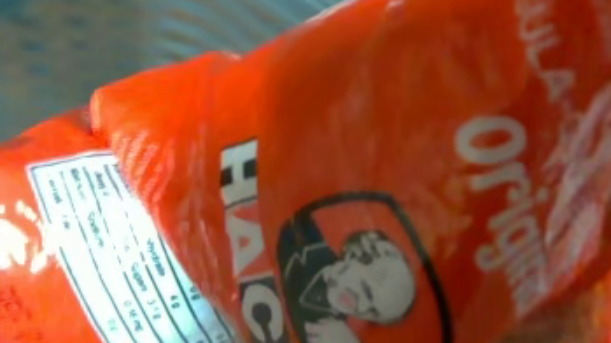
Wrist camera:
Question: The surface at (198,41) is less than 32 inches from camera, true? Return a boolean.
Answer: True

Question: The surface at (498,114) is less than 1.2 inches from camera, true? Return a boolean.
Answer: False

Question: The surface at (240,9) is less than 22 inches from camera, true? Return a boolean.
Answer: True

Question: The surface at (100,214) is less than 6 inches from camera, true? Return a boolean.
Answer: True

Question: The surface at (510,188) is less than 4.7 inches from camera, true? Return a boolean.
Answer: True

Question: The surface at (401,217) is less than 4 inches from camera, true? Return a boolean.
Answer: True

